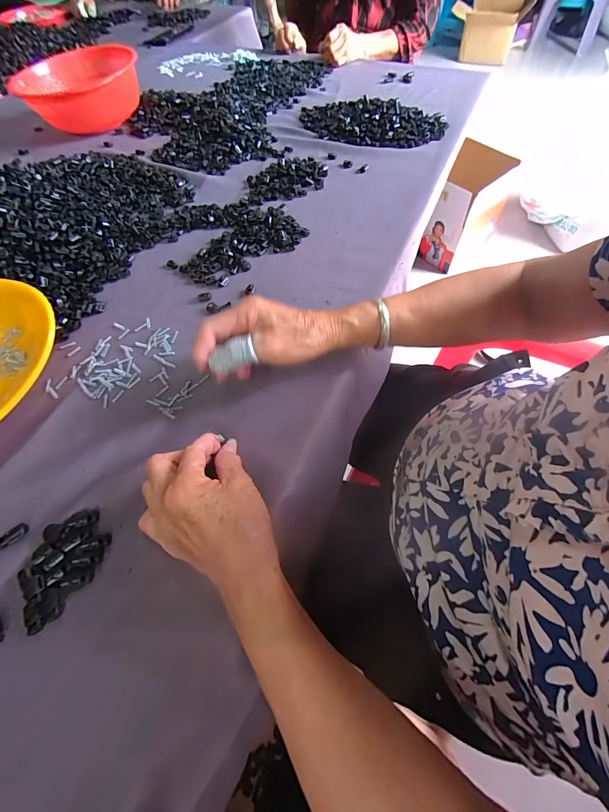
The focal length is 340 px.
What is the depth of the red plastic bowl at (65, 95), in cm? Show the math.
Edges: (7, 89), (140, 89)
True size ≈ 26.7 cm
Size in the image = 140 - 7 = 133 px
Distance = focal length * true size / size in the image = 340 * 26.7 / 133 = 68.3 cm
